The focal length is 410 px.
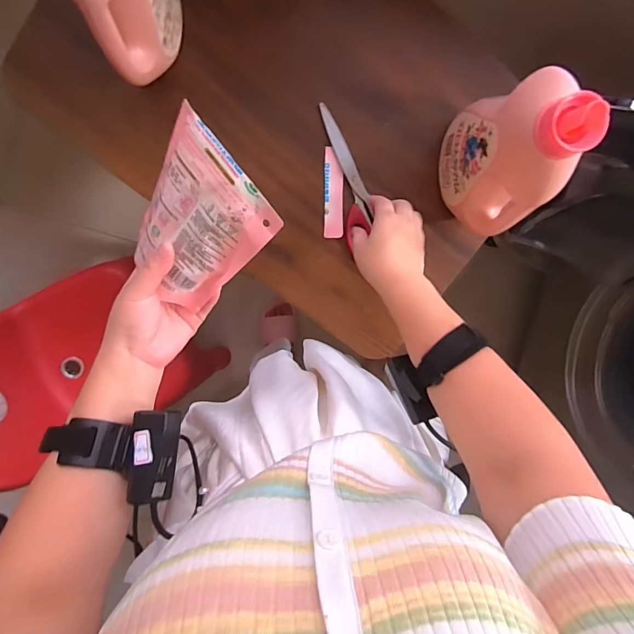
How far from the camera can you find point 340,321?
0.553 metres

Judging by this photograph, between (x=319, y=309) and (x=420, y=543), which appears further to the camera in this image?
(x=319, y=309)

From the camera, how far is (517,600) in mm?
199

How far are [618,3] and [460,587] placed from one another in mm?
995

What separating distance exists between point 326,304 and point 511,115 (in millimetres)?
289

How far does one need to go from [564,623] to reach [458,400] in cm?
16.0

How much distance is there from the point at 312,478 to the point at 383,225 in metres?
0.267

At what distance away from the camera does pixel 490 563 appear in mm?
210

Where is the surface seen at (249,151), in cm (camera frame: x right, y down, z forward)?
(-8.7, -21.3, 53.2)

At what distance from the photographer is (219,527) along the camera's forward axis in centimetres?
22.7

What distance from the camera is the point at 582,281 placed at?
1.129 m

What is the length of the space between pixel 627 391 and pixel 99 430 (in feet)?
3.230

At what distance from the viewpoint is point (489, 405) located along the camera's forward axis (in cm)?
32.3

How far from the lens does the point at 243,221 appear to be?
0.984 feet

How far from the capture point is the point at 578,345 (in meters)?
0.949

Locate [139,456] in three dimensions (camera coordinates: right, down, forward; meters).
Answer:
(-0.136, 0.107, 0.317)

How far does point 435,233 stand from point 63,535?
50.9 centimetres

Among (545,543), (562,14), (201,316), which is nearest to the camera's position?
(545,543)

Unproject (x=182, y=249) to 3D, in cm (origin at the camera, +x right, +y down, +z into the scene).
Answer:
(-10.9, -5.4, 33.4)

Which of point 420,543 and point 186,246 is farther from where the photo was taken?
point 186,246

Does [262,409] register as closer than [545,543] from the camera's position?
No

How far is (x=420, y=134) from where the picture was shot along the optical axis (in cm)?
51.6

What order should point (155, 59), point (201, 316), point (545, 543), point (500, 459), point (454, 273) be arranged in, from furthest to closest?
point (454, 273) > point (155, 59) > point (201, 316) > point (500, 459) > point (545, 543)
